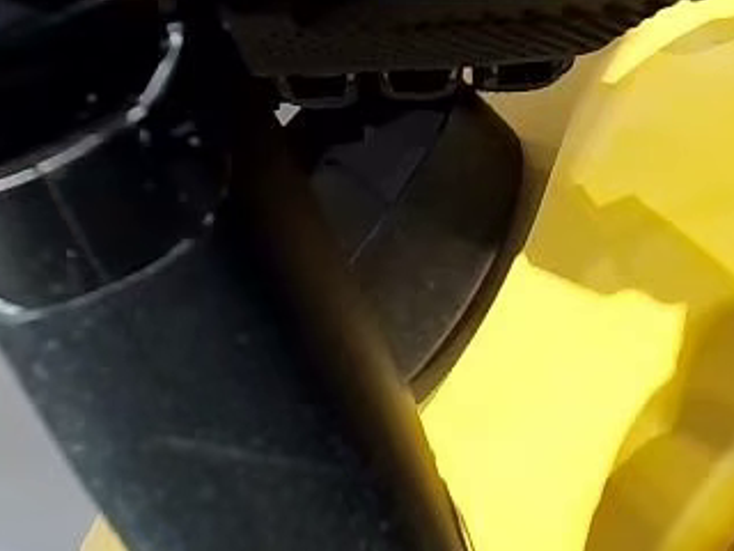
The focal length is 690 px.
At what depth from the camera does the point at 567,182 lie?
0.187 meters

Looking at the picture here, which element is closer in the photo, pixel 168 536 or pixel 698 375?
pixel 168 536

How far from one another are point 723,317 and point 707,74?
60 mm

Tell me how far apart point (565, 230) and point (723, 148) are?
4.3cm

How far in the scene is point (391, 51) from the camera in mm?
70

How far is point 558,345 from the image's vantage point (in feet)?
0.556

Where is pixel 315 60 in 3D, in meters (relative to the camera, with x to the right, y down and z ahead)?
(-0.005, -0.022, 0.070)

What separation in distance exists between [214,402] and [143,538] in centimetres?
1.5

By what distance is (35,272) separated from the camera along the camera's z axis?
0.049 meters

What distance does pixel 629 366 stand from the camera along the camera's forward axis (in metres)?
0.149

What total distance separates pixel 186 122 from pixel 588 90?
0.551 feet

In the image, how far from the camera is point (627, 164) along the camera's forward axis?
0.171m

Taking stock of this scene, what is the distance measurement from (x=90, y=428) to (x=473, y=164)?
0.507 feet

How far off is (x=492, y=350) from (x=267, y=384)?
0.143 meters

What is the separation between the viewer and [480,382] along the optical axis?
18.9 centimetres

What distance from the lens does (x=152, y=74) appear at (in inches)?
2.00

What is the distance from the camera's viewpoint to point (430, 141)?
0.618ft

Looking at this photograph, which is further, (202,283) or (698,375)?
(698,375)

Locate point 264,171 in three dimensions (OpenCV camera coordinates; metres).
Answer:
(-0.008, -0.008, 0.054)

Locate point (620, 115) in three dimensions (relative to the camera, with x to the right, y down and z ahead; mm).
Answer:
(65, -41, 179)

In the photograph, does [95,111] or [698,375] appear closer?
[95,111]
